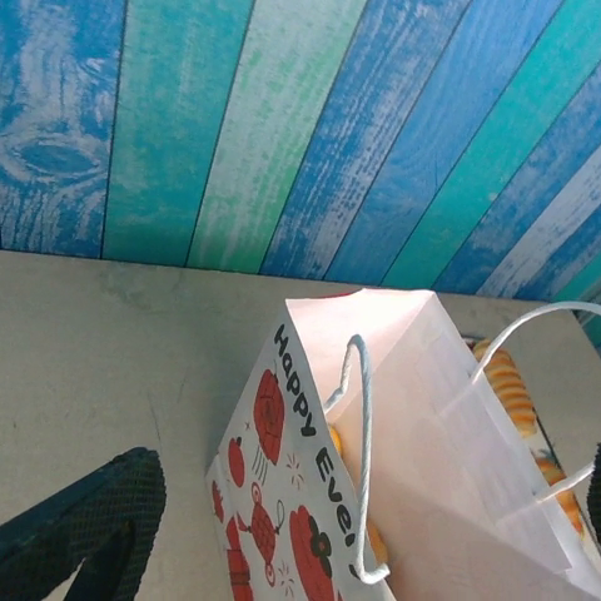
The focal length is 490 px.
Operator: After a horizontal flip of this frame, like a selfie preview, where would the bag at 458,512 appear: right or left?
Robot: Left
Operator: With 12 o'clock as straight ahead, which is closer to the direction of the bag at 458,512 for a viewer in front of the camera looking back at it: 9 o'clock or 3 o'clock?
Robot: 9 o'clock
